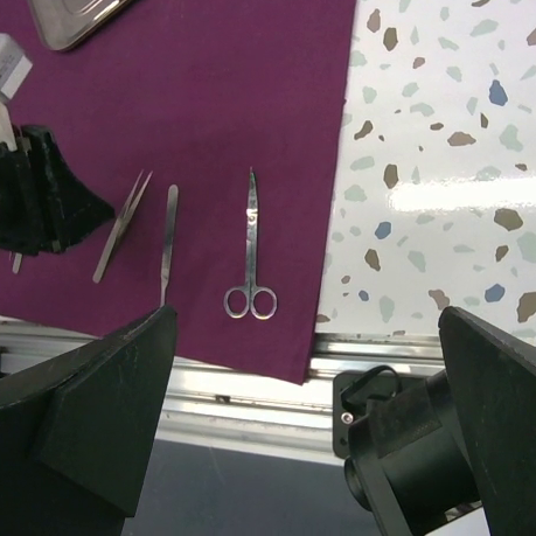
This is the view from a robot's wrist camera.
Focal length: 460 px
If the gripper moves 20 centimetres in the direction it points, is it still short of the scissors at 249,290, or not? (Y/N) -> N
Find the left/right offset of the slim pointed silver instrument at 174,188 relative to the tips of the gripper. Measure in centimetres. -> left 14 centimetres
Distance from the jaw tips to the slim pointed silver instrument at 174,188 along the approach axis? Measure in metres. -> 0.27 metres
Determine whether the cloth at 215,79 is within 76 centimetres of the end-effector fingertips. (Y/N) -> Y
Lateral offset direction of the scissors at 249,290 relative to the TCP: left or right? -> left
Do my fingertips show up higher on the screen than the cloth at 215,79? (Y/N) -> N
